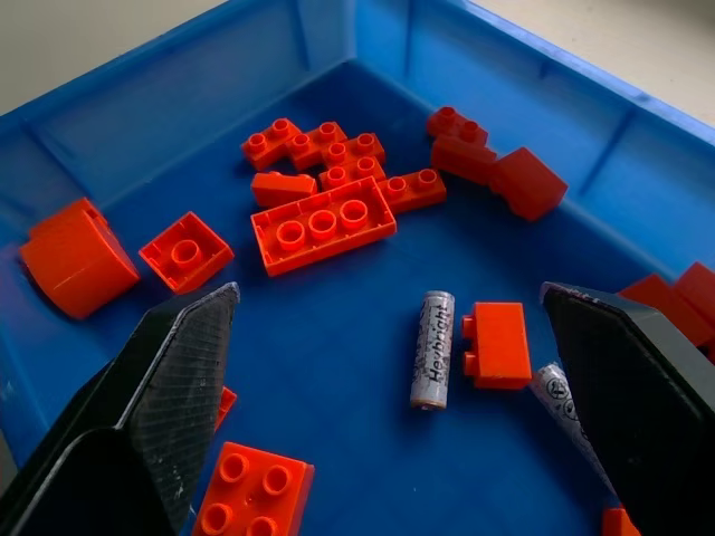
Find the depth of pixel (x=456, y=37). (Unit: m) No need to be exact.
0.20 m
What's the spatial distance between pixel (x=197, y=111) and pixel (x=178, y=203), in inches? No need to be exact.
2 in
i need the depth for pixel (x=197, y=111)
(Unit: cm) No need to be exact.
23 cm
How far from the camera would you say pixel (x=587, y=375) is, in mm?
81 mm
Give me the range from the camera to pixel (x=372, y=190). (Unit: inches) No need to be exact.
8 in
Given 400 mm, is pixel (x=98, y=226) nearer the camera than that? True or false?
True
